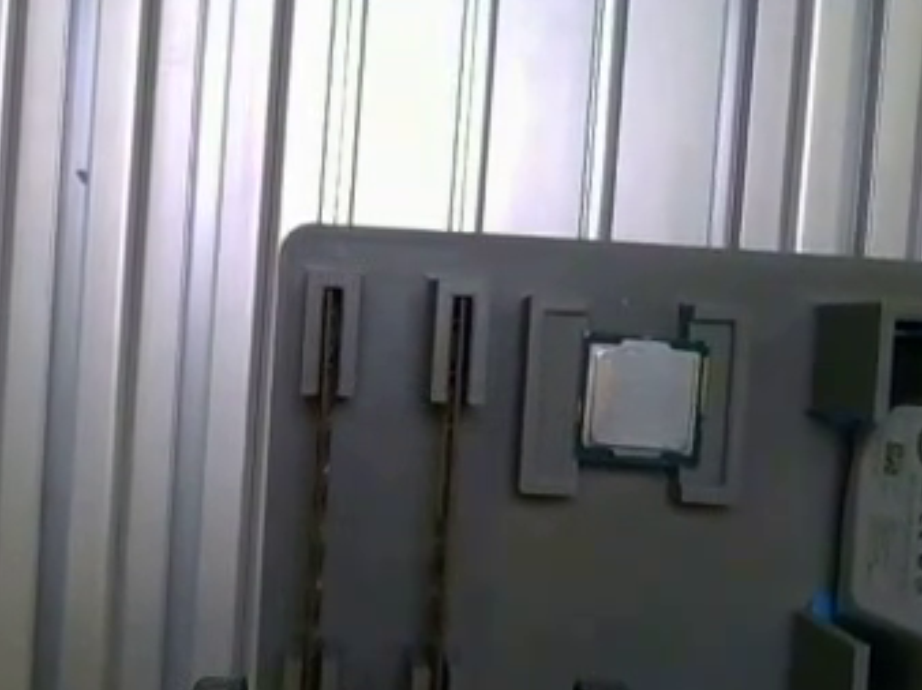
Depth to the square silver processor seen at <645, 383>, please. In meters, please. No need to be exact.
0.31
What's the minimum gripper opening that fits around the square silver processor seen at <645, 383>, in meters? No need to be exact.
0.03
